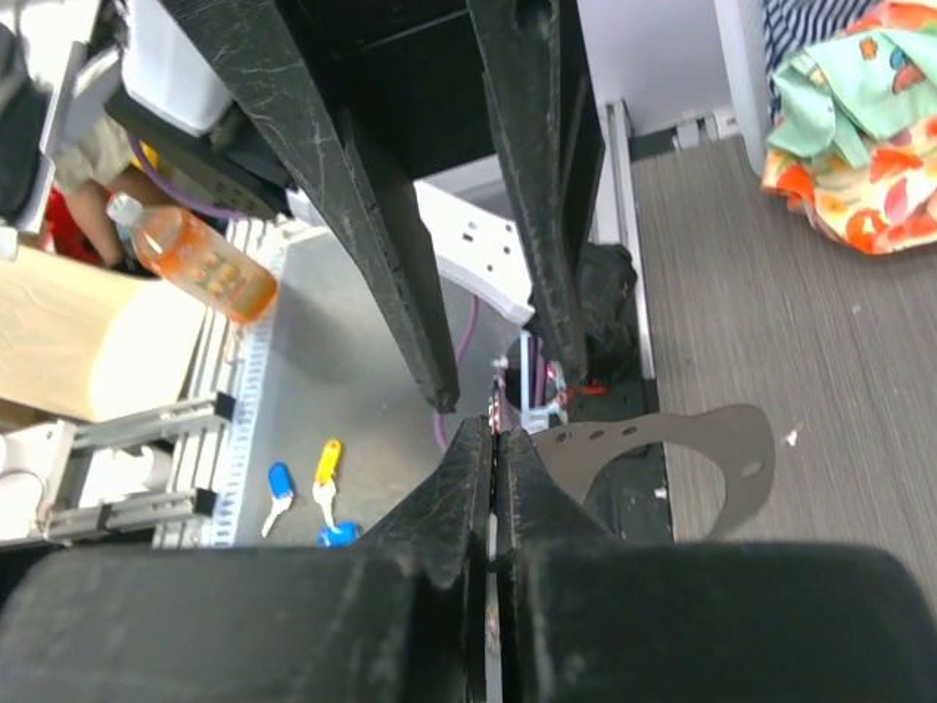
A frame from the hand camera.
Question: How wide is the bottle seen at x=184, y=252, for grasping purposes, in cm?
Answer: ~7.4 centimeters

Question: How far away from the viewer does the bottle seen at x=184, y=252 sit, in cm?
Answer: ~70.1 centimeters

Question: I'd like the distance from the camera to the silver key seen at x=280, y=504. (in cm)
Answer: ~67.3 centimeters

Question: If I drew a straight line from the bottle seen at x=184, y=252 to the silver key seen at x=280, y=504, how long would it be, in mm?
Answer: ~297 millimeters

